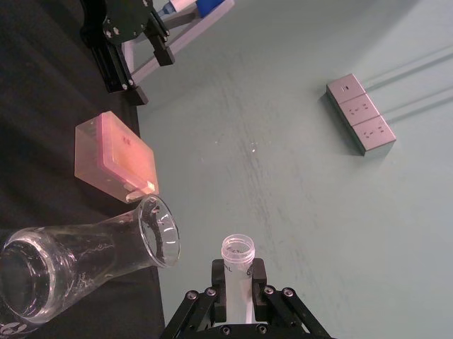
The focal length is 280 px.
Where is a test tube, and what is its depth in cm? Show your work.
Location: (238, 287)
Opposite edges: (225, 278), (251, 278)
Size in the image = 251 - 225 = 26 px
Real size ≈ 1.4 cm
Distance = focal length * real size / size in the image = 280 * 1.4 / 26 = 15.1 cm
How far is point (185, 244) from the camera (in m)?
0.82
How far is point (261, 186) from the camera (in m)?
0.82
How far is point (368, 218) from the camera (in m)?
0.71
